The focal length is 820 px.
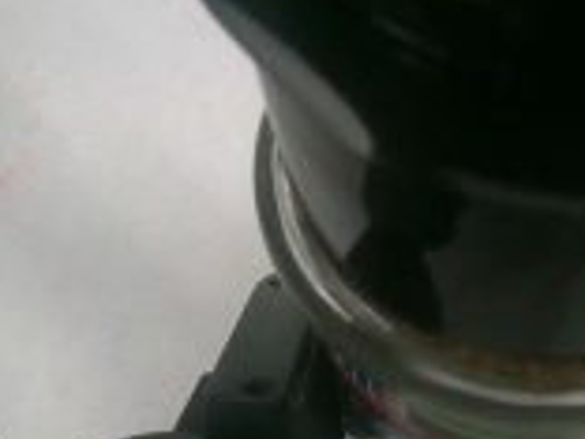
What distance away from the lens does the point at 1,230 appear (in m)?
0.159

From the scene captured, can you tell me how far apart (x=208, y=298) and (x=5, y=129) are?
0.058 meters

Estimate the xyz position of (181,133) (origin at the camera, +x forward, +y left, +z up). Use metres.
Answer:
(0.166, 0.021, 0.017)

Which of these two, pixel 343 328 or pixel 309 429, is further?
pixel 309 429

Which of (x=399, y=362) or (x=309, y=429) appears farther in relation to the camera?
(x=309, y=429)

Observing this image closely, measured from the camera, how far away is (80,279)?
0.496 feet

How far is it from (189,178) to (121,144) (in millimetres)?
16

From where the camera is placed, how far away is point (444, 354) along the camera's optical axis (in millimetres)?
45

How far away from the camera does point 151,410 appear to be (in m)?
0.136

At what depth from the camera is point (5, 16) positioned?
18.8cm

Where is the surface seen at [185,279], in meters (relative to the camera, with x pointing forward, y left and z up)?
(0.149, 0.018, -0.011)

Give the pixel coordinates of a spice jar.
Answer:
(560, 208)

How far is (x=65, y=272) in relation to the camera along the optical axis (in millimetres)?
152

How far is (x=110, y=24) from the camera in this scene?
0.604 ft

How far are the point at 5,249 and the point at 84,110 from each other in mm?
33

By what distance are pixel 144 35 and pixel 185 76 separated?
0.050 feet

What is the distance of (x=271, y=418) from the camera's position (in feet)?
0.220
